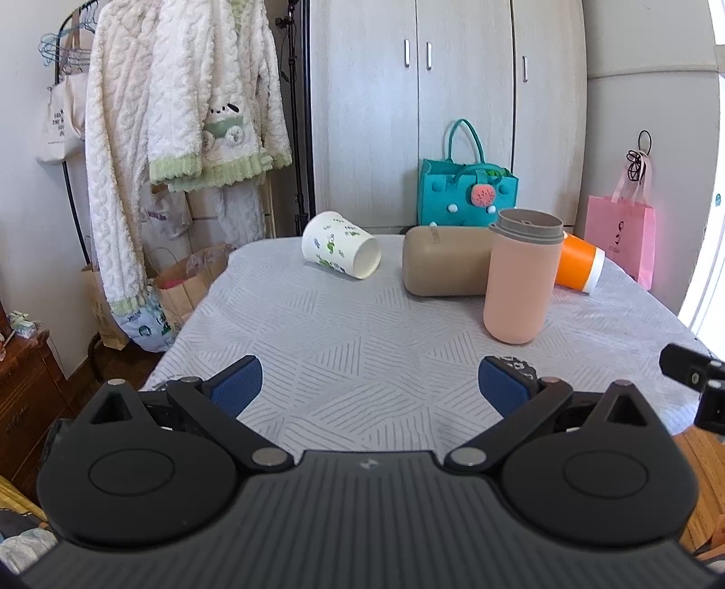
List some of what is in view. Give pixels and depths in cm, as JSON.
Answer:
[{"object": "tan cup", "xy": [446, 267], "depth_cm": 33.2}, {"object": "white printed paper cup", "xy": [340, 251], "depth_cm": 38.6}]

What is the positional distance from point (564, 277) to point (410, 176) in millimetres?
795

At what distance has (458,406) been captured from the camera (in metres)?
0.223

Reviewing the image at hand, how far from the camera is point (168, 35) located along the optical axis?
0.467 meters

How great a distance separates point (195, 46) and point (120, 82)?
11.24 inches

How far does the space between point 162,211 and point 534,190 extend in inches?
55.09

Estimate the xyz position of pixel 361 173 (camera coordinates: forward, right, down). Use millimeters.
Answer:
(1064, -16, -352)

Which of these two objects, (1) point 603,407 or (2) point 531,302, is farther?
(2) point 531,302

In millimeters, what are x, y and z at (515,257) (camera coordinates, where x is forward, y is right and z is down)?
(251, 119, -19)

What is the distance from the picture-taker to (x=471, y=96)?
3.167 feet

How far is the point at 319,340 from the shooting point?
0.978 ft

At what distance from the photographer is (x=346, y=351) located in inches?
11.17

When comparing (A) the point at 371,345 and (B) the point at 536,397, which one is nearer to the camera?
(B) the point at 536,397

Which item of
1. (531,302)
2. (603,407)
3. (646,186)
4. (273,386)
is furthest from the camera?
(646,186)

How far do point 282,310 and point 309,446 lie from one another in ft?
0.575

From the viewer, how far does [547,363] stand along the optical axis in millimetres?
262

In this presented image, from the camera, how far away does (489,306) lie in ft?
0.955

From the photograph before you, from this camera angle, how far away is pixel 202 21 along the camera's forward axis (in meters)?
0.494
